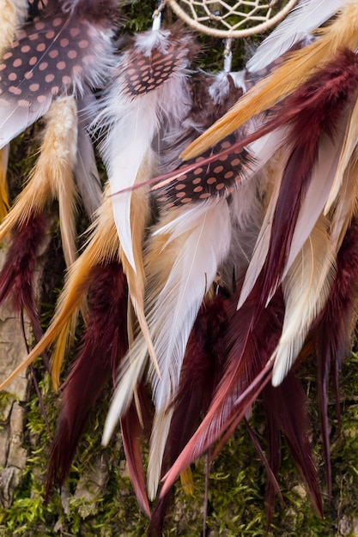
Q1. Estimate the distance from the camera to the surface at 197,209. Measure in m.
A1. Around 0.370 meters.

Q2. How far back from the lens is the feather located at 184,310? Measure in m.
A2. Around 0.364 meters.

Q3. Is the separation between the burgundy feather located at 92,363 and the camera under 0.9 meters?
A3. Yes.

Q4. For the log: distance between the surface at 222,250 and the tan feather located at 305,295? Measure in m.
A4. Around 0.045 meters.

Q5. How far from the camera would you say the tan feather located at 305,295 is? Measure in m.
A5. Around 0.352 meters.

